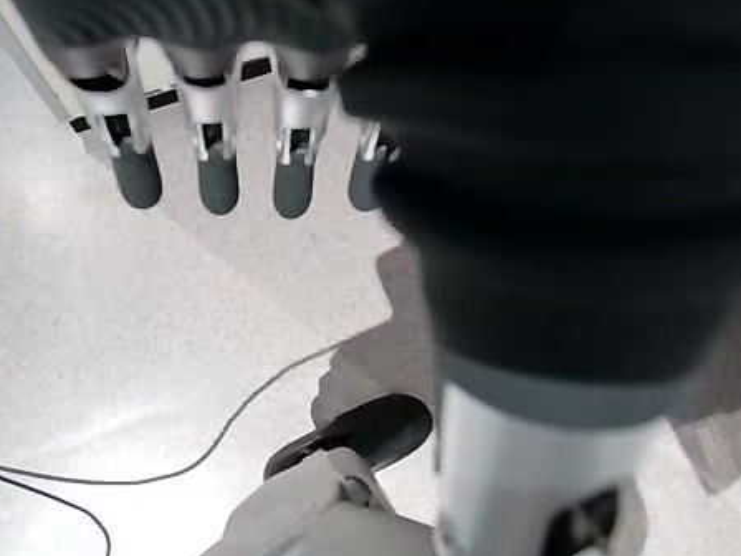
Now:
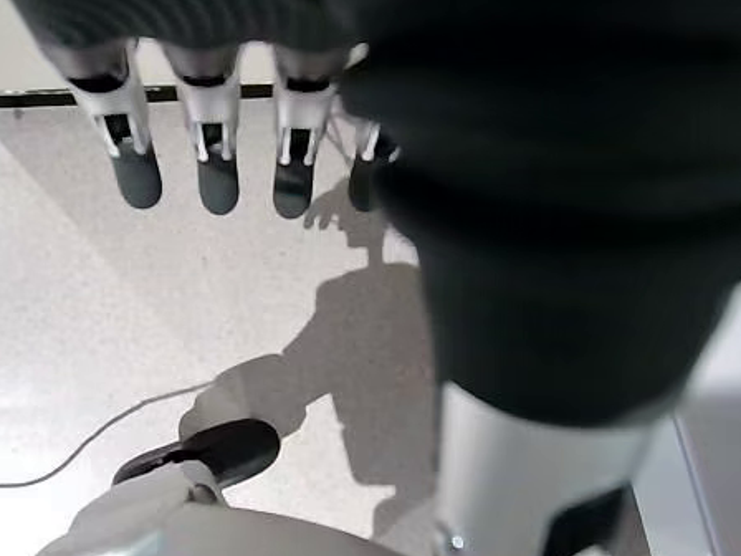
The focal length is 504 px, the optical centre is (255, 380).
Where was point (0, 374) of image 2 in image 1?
[139, 384]
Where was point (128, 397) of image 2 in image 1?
[261, 389]
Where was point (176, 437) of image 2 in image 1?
[312, 425]
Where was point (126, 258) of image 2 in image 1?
[235, 250]
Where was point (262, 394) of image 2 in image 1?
[399, 367]
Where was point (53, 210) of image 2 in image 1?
[159, 217]
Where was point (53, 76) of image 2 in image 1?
hidden
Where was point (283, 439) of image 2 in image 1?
[432, 410]
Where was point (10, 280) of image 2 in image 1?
[132, 293]
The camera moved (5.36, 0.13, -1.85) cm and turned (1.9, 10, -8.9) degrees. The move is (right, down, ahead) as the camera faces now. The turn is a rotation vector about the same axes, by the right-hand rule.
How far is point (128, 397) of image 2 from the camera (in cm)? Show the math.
Same point in image 1: (261, 389)
Lens distortion: small
Without the rotation = (261, 389) rotated by (-1.9, -10, 8.9) degrees = (170, 400)
Parallax in x = 170 − 128 = 42 px
Pixels from centre = 170 − 255 = -85 px
Depth = (focal length × move right − pixels from centre × move ahead) ÷ parallax = (504 × 5.36 − (-85) × (-1.85)) ÷ 42 = (2701.44 − 157.25) ÷ 42 = 2544.19 ÷ 42 = 60.6 cm
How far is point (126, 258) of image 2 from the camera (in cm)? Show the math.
Same point in image 1: (235, 250)
Lens distortion: small
Without the rotation = (235, 250) rotated by (-1.9, -10, 8.9) degrees = (166, 257)
Parallax in x = 166 − 126 = 40 px
Pixels from centre = 166 − 255 = -89 px
Depth = (focal length × move right − pixels from centre × move ahead) ÷ parallax = (504 × 5.36 − (-89) × (-1.85)) ÷ 40 = (2701.44 − 164.65) ÷ 40 = 2536.79 ÷ 40 = 63.4 cm
